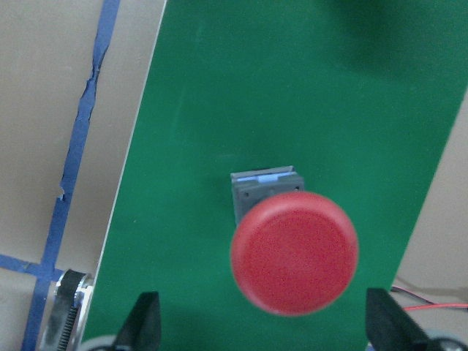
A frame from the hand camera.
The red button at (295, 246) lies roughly 2 inches from the fingertips.
